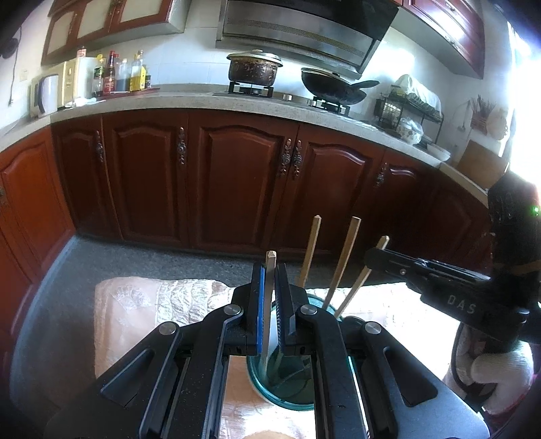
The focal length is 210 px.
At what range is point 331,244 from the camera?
1.06 metres

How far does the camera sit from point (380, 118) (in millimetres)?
1137

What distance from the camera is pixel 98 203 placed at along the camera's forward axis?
0.79m

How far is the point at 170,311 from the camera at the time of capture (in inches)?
9.97

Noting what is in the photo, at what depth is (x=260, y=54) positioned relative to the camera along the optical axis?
655 mm

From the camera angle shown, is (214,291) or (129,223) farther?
(129,223)

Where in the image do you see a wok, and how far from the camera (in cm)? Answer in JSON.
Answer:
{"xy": [334, 89], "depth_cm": 74.9}

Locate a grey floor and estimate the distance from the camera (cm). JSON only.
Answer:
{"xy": [135, 260], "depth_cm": 94.4}

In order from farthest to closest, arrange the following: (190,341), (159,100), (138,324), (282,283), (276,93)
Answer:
(276,93)
(159,100)
(138,324)
(282,283)
(190,341)

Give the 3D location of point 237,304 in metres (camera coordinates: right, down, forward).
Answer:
(-0.013, 0.035, 0.081)

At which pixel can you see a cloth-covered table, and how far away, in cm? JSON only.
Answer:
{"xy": [135, 310], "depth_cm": 23.7}

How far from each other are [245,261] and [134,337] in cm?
90.7

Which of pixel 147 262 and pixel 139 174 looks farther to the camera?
pixel 147 262

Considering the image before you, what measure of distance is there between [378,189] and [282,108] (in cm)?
57.6

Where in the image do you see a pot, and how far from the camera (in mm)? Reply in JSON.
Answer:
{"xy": [253, 69], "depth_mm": 687}

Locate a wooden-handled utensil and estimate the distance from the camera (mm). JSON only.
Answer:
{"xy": [269, 270], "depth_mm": 118}

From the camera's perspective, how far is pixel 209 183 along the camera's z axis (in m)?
0.81

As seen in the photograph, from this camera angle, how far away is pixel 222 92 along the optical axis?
754 millimetres

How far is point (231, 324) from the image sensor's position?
73 mm

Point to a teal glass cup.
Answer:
(287, 388)

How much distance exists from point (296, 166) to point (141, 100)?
0.65 m

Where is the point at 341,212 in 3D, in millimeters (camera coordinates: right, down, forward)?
(346, -40, 937)

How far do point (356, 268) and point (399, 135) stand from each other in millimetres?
804
